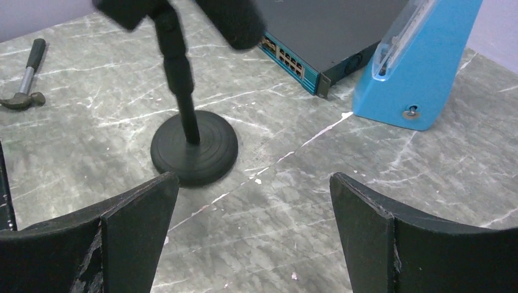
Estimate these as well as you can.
Query: If a printed copy of the photo were rotated by 180 degrees twice, where would the blue metronome be, right or left?
[A] right
[B] left
Result: A
Query: If the blue metronome were slid sideways to the nearer side edge of the photo, which edge would it reach, right or left?
[A] right
[B] left
Result: A
